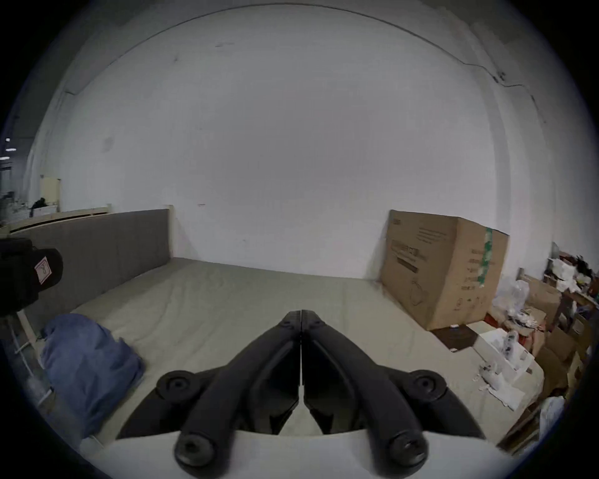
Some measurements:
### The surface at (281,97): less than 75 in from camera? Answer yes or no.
yes

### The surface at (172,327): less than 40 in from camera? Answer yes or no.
yes

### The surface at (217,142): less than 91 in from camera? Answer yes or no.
yes

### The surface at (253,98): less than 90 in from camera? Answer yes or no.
yes

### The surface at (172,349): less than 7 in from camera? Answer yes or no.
no

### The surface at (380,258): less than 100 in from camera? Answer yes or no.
yes

